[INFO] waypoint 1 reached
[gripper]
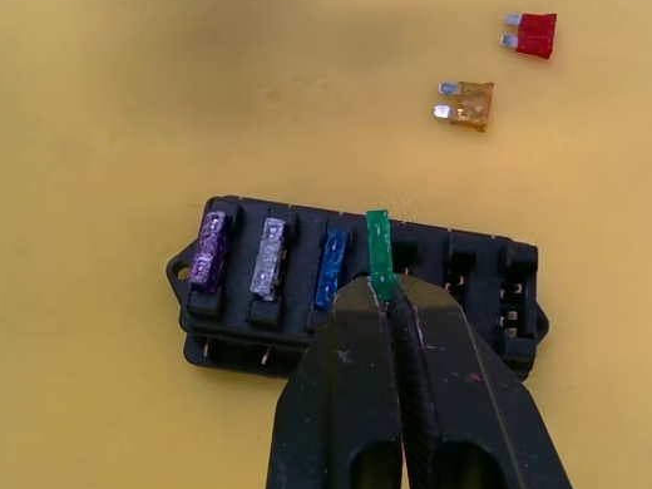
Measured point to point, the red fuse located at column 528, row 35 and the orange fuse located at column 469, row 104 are 1.5 inches apart.
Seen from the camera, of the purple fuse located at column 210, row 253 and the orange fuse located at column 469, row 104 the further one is the orange fuse.
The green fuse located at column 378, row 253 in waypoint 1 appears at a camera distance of 4.0 inches.
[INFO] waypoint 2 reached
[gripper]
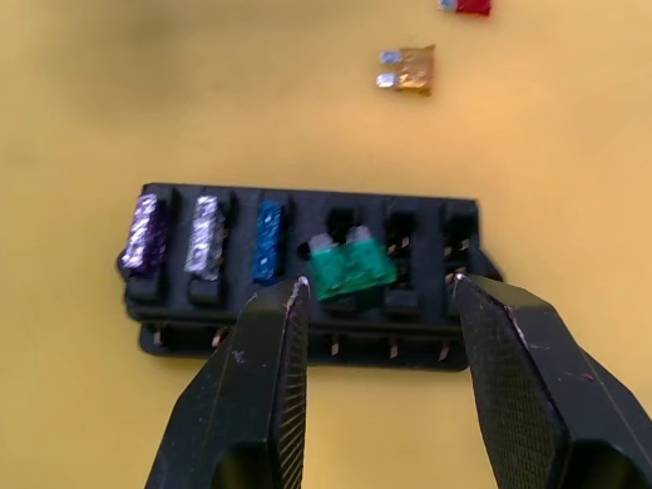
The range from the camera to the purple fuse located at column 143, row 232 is 4.8 inches.
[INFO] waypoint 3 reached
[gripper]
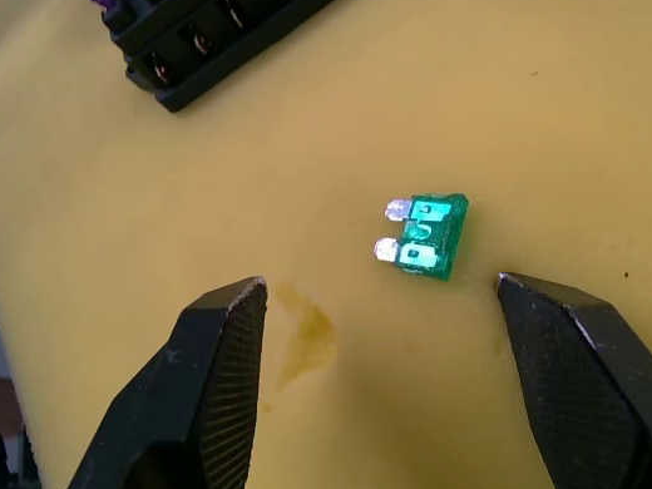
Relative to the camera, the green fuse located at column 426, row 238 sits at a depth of 4.1 inches.
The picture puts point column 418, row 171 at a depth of 4.6 inches.
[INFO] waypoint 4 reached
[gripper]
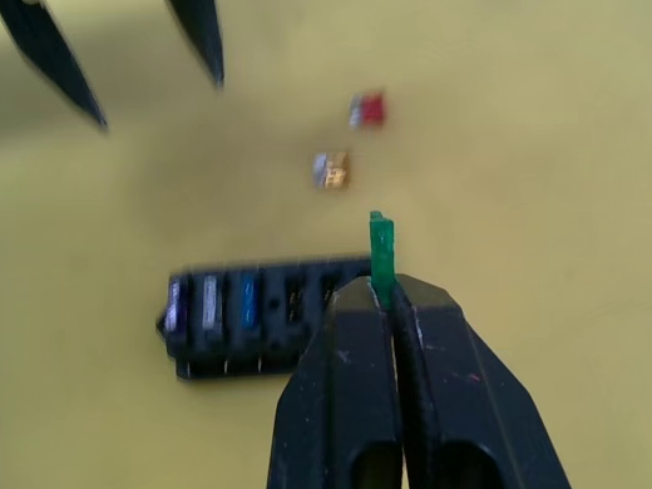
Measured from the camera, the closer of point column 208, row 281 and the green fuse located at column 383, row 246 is the green fuse located at column 383, row 246.
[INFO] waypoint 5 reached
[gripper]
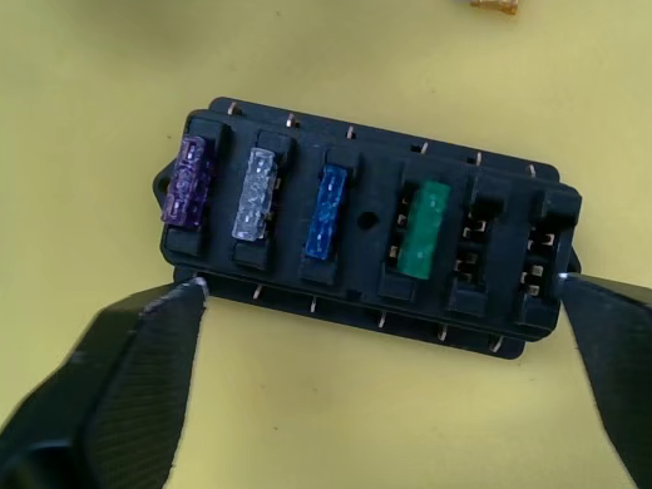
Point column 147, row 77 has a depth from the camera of 5.5 inches.
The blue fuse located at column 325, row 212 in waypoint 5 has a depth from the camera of 4.4 inches.
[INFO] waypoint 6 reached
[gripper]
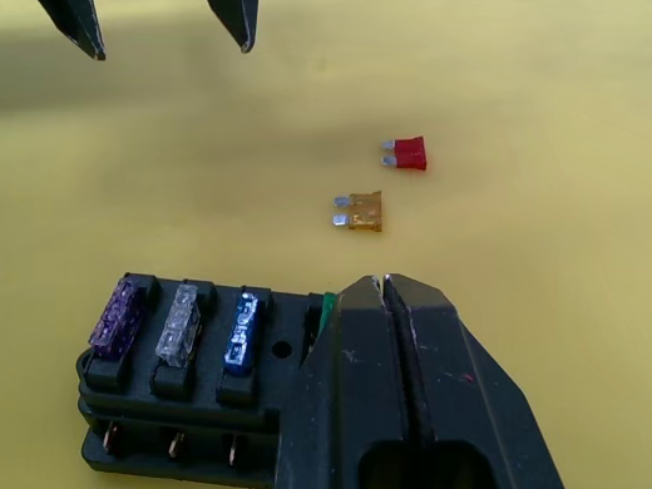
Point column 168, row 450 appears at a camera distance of 4.7 inches.
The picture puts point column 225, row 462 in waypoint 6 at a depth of 4.8 inches.
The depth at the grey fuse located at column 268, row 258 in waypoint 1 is 4.7 inches.
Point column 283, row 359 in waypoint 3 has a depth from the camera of 4.6 inches.
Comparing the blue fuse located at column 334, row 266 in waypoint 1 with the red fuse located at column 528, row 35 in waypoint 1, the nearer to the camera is the blue fuse.
